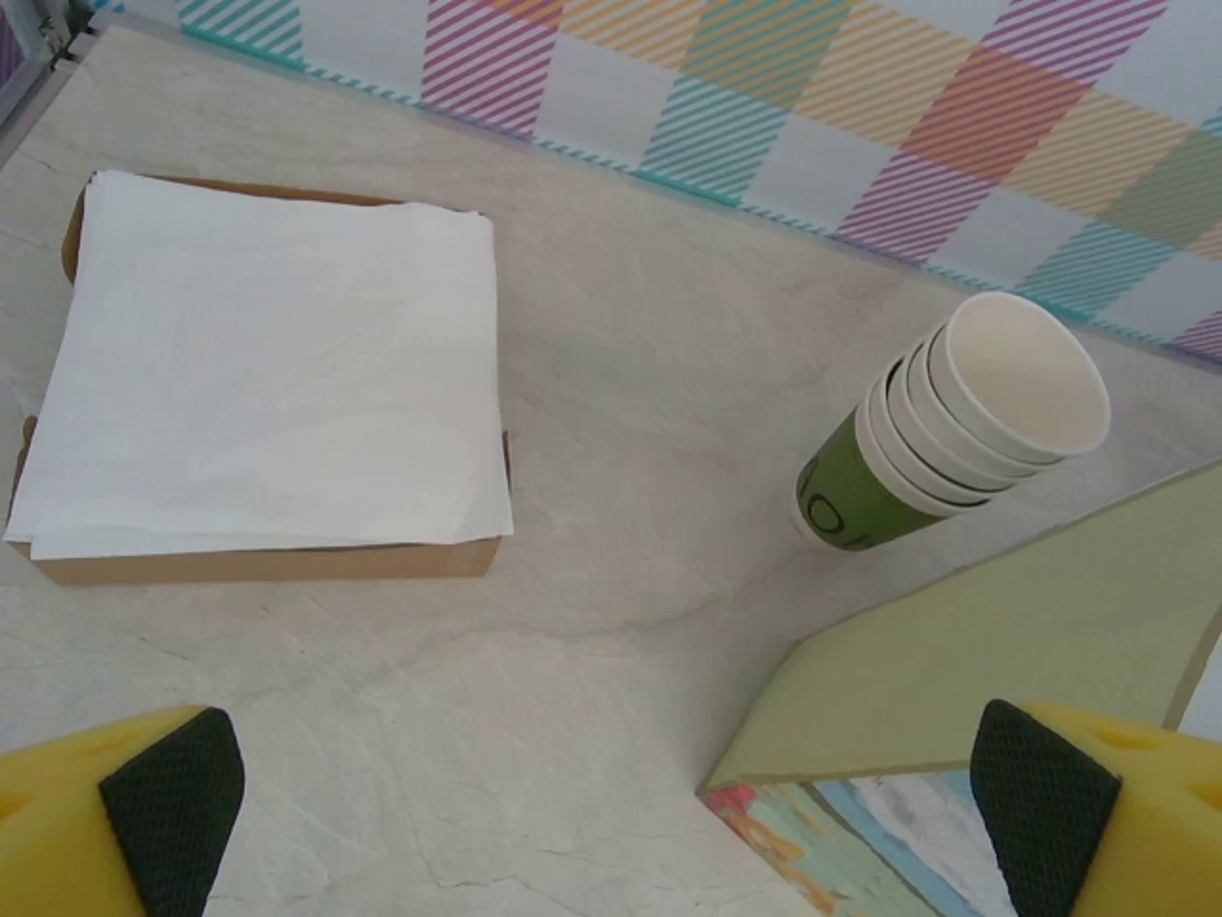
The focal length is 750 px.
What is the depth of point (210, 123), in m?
0.493
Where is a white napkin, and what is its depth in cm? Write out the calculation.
Pixel: (273, 381)
Opposite edges: (57, 366), (495, 348)
Size in pixels = sqrt((495 - 57)^2 + (366 - 348)^2) = 438 px
Physical size: about 20.1 cm
Distance from the camera = focal length * physical size / size in pixels = 750 * 20.1 / 438 = 34.4 cm
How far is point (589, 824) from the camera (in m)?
0.367
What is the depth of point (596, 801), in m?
0.372
